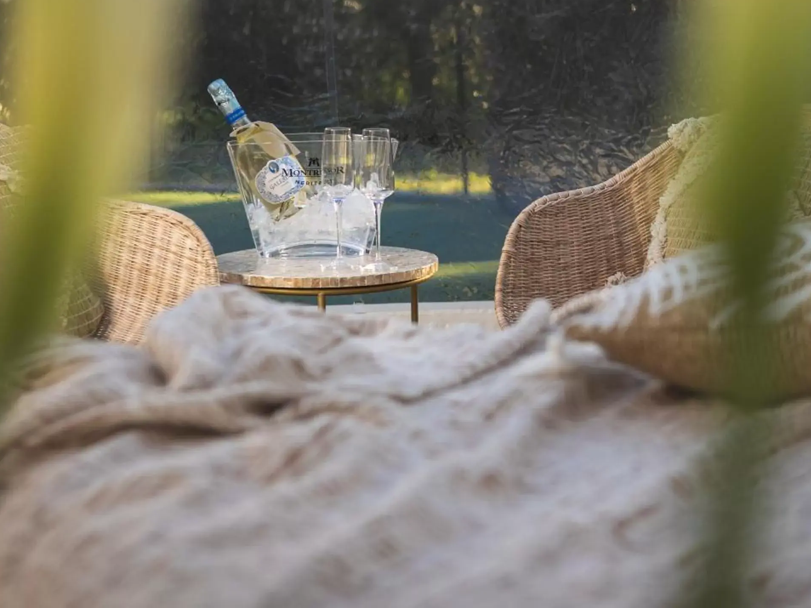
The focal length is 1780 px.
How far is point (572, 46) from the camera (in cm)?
468.3
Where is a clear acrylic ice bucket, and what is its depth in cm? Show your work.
Pixel: (308, 211)
Edges: (229, 157), (365, 251)
Size in the image = sqrt((365 - 229)^2 + (251 - 157)^2) = 165 px
Physical size: about 29.7 cm
Distance from the camera = focal length * physical size / size in the image = 1780 * 29.7 / 165 = 320.4 cm
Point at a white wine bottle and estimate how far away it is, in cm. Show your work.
Pixel: (262, 157)
Edges: (217, 79), (294, 213)
Size in the image = sqrt((294 - 217)^2 + (213 - 79)^2) = 155 px
Physical size: about 26.9 cm
Distance from the camera = focal length * physical size / size in the image = 1780 * 26.9 / 155 = 308.9 cm
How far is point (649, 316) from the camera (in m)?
2.074
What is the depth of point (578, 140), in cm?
470.0
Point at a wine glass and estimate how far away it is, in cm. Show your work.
Pixel: (337, 176)
Edges: (336, 128), (338, 257)
Size in the image = sqrt((338 - 336)^2 + (257 - 128)^2) = 129 px
Physical size: about 22.8 cm
Distance from the camera = focal length * physical size / size in the image = 1780 * 22.8 / 129 = 314.6 cm
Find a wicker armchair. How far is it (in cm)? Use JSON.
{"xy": [611, 228], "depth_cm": 347.8}
